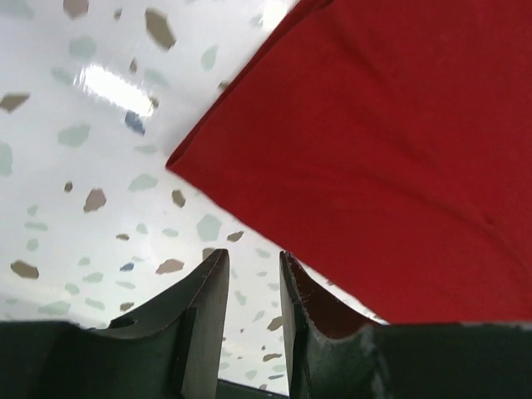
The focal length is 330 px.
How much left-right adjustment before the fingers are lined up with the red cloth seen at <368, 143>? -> 78 mm to the right or so.
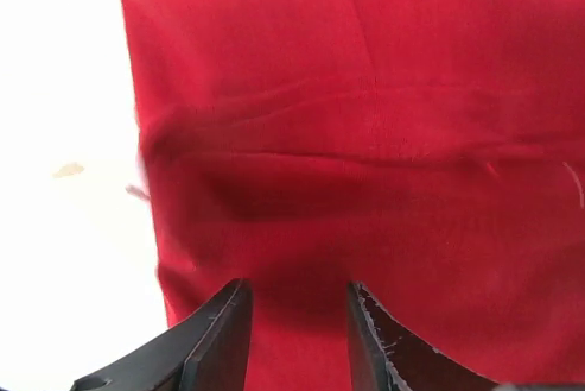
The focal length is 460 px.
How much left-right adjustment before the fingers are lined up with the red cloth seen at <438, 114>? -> 46 mm to the right or so.
